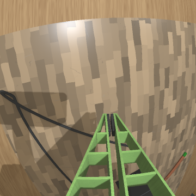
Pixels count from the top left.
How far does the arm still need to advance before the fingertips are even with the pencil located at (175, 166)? 3.6 cm
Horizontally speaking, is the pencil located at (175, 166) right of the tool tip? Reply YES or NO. YES
